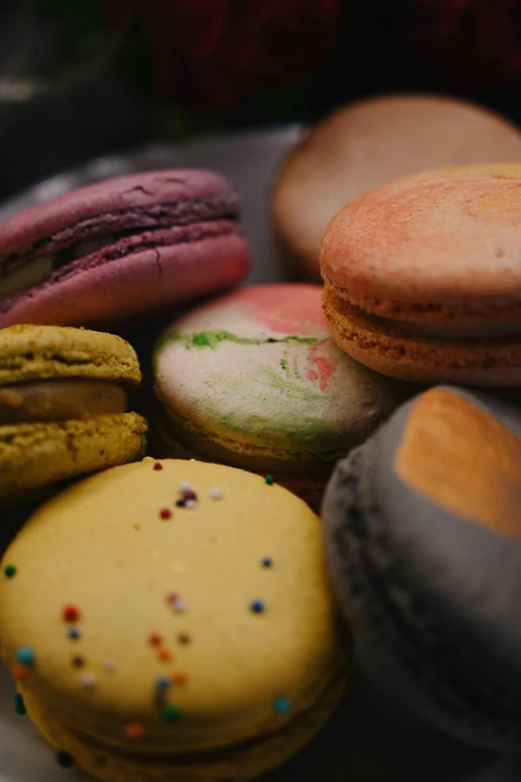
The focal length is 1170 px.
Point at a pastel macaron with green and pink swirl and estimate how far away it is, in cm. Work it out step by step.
Pixel: (265, 387)
Edge pixels: (154, 357), (383, 419)
Span in the image = √((383 - 154)² + (419 - 357)²) = 237 px
True span ≈ 4.3 cm
Depth = focal length × true span / span in the image = 1170 × 4.3 / 237 = 21.2 cm
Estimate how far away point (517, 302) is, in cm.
18.6
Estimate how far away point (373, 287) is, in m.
0.19
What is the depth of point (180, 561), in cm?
18.3
